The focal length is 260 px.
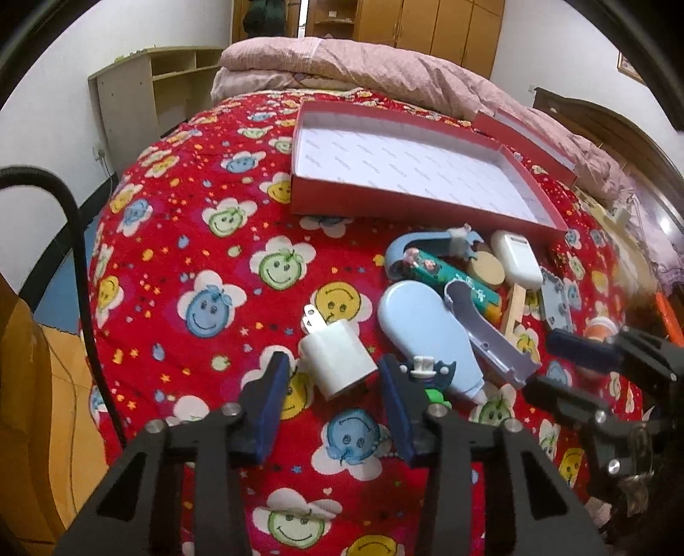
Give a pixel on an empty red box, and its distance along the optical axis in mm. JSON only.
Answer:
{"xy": [410, 201], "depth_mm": 163}

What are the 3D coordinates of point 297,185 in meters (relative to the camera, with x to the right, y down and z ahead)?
(-0.021, -0.068, 0.155)

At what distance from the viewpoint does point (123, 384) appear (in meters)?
0.100

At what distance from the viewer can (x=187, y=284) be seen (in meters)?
0.139

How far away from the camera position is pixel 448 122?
1.458 feet

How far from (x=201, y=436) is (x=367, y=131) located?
32.2cm

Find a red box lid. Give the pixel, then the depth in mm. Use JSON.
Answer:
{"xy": [530, 141], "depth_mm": 377}

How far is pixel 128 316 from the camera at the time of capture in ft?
0.406

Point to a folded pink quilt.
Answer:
[364, 64]

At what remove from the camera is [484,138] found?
266 millimetres

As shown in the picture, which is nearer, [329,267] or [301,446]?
[301,446]

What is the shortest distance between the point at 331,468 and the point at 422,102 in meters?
0.928

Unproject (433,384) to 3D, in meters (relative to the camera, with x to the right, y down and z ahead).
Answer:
(0.048, 0.043, 0.110)

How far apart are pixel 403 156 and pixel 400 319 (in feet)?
0.651

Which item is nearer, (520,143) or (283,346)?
(283,346)

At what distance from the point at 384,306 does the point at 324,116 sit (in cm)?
24.3

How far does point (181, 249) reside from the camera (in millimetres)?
151

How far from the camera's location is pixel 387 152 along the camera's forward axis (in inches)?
9.68

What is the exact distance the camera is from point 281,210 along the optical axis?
18.2cm

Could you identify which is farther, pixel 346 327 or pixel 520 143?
pixel 520 143
